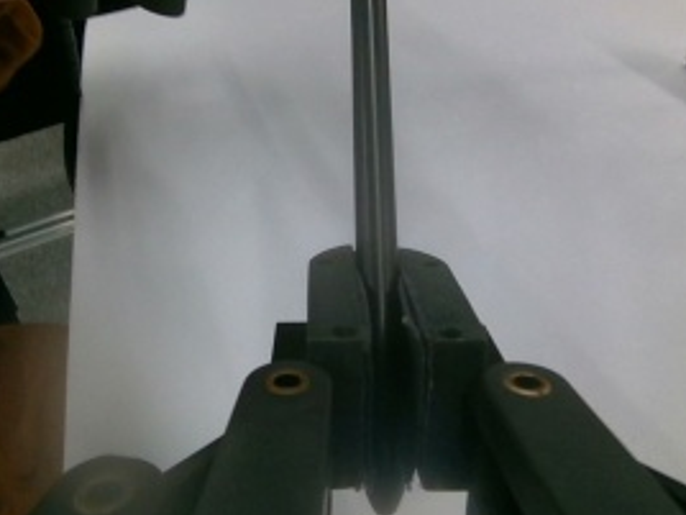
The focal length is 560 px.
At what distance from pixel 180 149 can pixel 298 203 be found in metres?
0.089

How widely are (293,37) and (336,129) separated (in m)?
0.119

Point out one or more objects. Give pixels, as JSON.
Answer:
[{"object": "metal handle", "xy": [372, 119]}]

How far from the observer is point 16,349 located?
35.9 centimetres

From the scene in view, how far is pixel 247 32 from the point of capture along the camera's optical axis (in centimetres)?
40.0

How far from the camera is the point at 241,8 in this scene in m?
0.429

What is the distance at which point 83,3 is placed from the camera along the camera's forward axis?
0.924 feet

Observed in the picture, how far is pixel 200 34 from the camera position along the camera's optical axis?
0.409 metres

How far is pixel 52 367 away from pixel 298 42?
267 millimetres

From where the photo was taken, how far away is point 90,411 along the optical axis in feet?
0.666

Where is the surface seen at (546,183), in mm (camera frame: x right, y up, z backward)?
(92, 33, -254)

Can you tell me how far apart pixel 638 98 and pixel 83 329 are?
0.288 m

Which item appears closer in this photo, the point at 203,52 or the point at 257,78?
the point at 257,78

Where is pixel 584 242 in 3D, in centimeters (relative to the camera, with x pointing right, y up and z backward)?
(9.8, 0.6, -22.8)

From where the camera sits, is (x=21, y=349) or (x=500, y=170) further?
(x=21, y=349)

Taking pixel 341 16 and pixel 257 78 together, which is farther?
pixel 341 16

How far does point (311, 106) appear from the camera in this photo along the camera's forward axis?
323mm

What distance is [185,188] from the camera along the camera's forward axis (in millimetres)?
287
